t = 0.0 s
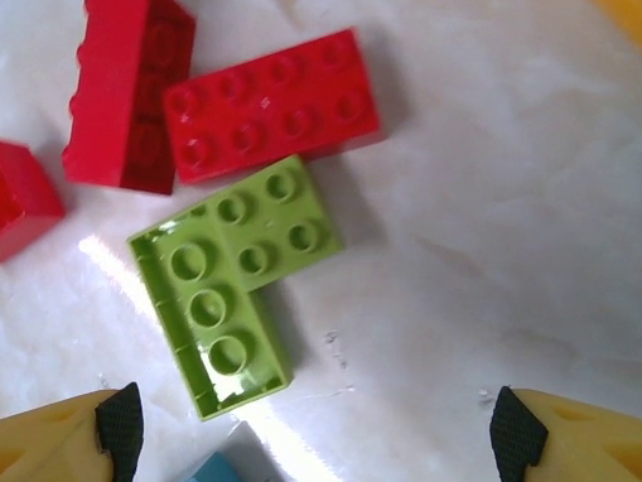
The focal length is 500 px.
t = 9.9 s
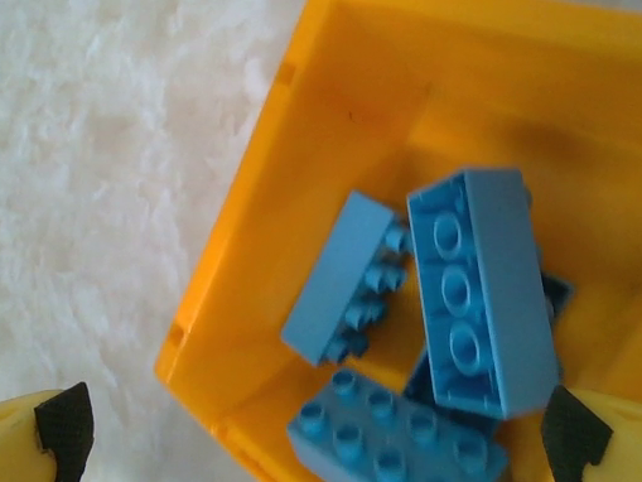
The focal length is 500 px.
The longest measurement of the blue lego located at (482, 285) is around 66 millimetres.
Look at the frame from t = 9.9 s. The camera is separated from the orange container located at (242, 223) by 152 millimetres.
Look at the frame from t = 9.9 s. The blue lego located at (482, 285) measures 34 millimetres across.
